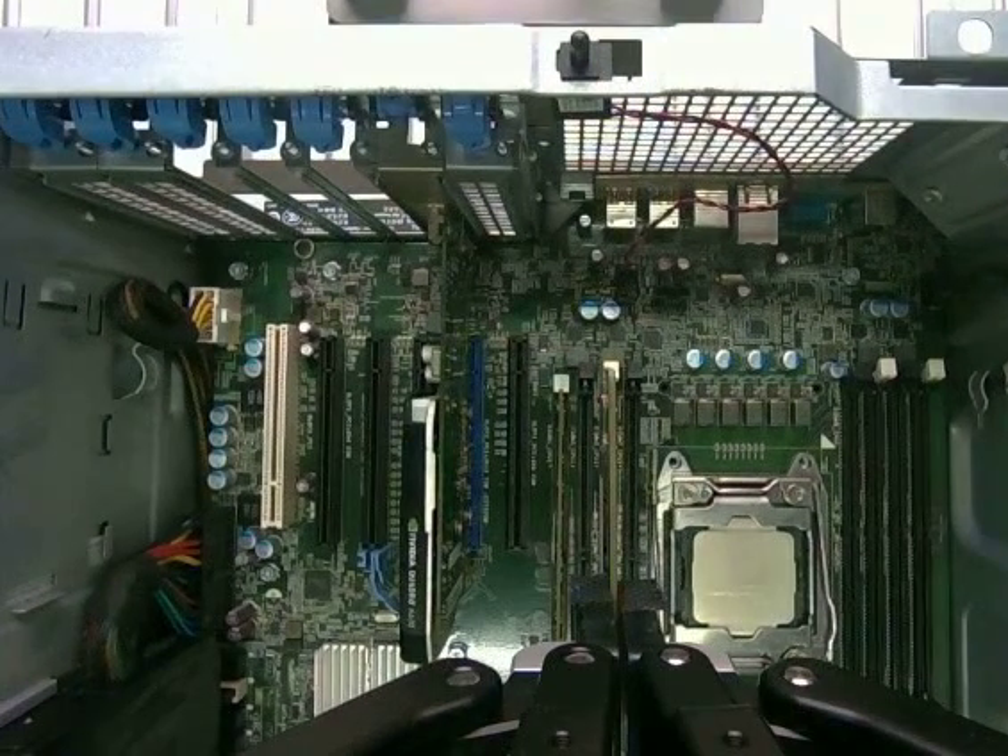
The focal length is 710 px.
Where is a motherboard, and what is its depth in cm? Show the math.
Pixel: (489, 451)
Endpoints: (213, 490), (926, 434)
Size in the image = √((926 - 213)² + (490 - 434)²) = 715 px
Physical size ≈ 30.9 cm
Distance from the camera = focal length × physical size / size in the image = 710 × 30.9 / 715 = 30.7 cm
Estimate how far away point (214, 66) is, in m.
0.16
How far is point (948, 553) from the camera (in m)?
0.30
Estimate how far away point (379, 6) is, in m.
0.33
